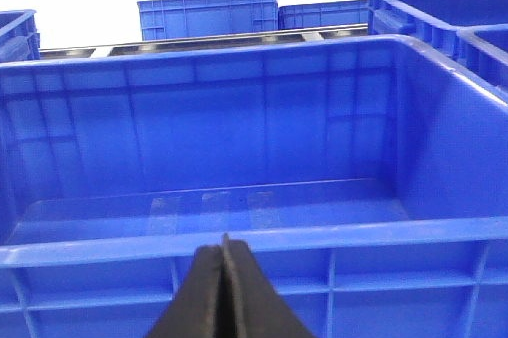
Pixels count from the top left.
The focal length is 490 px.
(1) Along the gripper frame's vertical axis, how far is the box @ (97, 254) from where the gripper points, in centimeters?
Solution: 4.7 cm down
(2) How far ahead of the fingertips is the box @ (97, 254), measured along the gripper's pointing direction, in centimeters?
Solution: About 8.3 cm
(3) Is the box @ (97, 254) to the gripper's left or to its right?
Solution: Left
